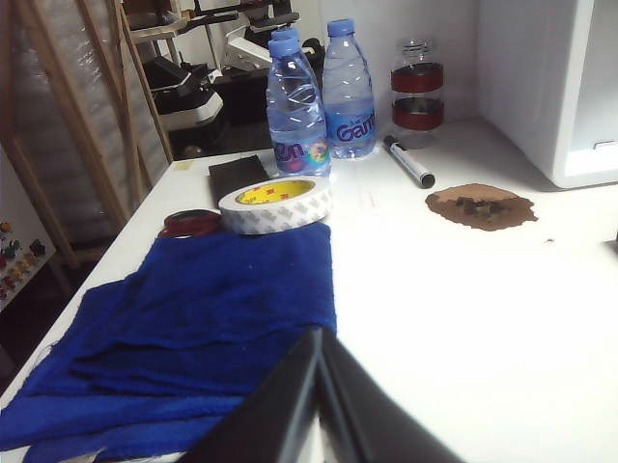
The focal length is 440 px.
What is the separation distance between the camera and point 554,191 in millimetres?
433

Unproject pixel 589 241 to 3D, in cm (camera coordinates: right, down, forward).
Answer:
(22.3, 0.7, 36.2)

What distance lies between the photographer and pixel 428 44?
56.1 cm

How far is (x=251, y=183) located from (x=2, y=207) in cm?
142.8

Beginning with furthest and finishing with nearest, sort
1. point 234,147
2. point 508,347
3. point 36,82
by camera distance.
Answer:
point 234,147, point 36,82, point 508,347

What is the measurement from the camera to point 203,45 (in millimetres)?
3548

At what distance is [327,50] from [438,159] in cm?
19.3

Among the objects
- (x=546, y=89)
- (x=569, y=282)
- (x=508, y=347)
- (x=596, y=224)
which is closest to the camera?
(x=508, y=347)

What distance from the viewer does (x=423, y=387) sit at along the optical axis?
0.278 meters

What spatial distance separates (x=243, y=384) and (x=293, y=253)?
12.7 cm

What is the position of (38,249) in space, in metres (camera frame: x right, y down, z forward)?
(-1.078, 0.064, 1.699)

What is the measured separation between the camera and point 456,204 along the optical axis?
44.3 cm

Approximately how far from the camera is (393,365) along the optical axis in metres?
0.295

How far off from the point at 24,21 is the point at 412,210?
1.649 m

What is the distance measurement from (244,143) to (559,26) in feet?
9.095

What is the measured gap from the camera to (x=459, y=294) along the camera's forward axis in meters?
0.337

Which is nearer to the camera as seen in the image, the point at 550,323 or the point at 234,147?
the point at 550,323

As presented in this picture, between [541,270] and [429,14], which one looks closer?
[541,270]

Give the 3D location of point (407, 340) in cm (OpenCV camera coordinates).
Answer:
(6.4, 7.6, 30.9)

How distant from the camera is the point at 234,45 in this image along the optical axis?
355.5cm

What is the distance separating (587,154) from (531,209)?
0.092 meters

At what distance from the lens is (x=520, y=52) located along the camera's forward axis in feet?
1.548

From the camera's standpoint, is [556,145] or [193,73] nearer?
[556,145]
